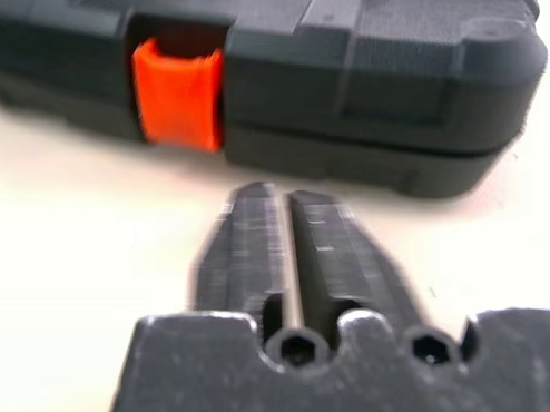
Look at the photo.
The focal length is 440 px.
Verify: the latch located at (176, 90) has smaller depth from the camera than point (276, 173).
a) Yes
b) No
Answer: a) Yes
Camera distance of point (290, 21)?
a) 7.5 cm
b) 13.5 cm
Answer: b) 13.5 cm
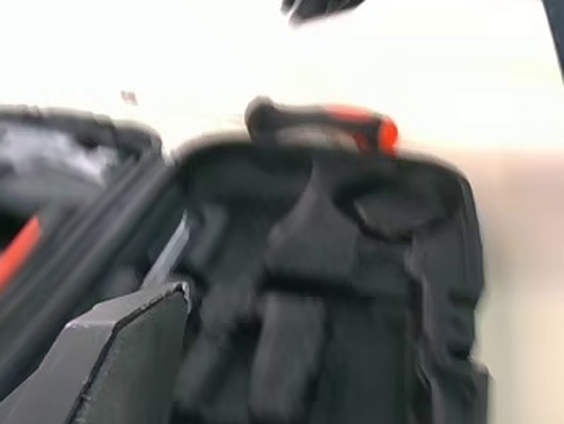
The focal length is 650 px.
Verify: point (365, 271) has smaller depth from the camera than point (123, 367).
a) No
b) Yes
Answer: a) No
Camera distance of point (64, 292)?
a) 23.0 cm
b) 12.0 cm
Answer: a) 23.0 cm
